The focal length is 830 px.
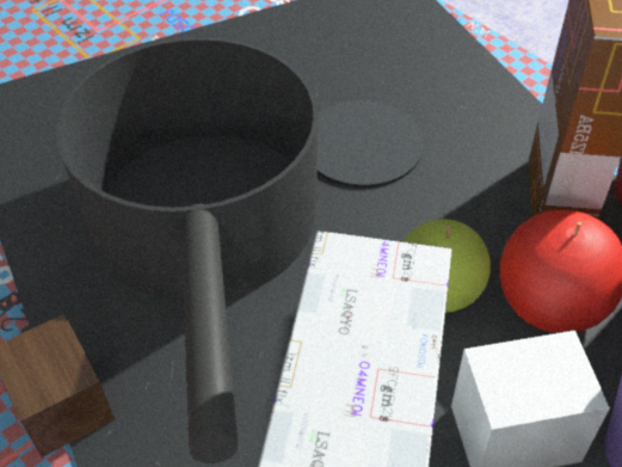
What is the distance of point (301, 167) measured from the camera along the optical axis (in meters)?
0.531

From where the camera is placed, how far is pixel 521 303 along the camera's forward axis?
20.47 inches

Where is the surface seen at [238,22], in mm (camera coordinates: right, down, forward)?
(-68, -197, 780)

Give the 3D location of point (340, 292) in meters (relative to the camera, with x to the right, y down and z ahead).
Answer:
(0.012, 0.024, 0.340)

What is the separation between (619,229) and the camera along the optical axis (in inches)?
23.86

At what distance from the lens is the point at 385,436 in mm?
298

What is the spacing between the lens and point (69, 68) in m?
0.737

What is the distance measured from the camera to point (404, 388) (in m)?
0.311

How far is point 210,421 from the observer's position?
0.375 metres

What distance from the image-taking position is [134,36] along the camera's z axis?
0.771m

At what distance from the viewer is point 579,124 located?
0.509 metres

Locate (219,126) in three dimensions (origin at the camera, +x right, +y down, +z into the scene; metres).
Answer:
(-0.073, -0.085, 0.665)
